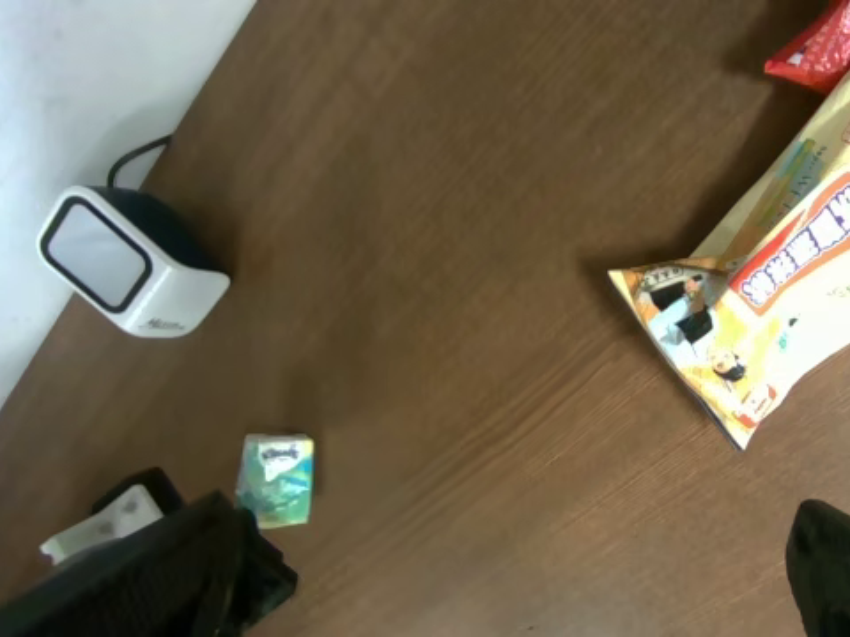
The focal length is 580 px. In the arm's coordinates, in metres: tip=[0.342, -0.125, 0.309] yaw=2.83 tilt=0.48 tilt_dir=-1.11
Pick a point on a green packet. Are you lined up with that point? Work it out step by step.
Green packet: pixel (275, 476)
Going straight down, the gripper lands at: (666, 339)
Offset right in the picture ≈ -0.317 m
Offset up in the picture ≈ -0.135 m
Picture right, in the arm's axes = (cos(yaw), sin(yaw)) = (cos(2.83), sin(2.83)) = (-0.952, 0.307)
Picture up, in the arm's axes = (-sin(yaw), cos(yaw)) = (-0.307, -0.952)
Move = offset right · picture right + offset up · picture up = -0.317 · (-0.952, 0.307) + (-0.135) · (-0.307, -0.952) = (0.343, 0.031) m
Goal = tip + move = (0.342, -0.125) + (0.343, 0.031) = (0.685, -0.094) m
Distance to move = √(0.343² + 0.031²) = 0.344 m
Lined up (within 0.02 m)? 0.344 ≥ 0.02, so no
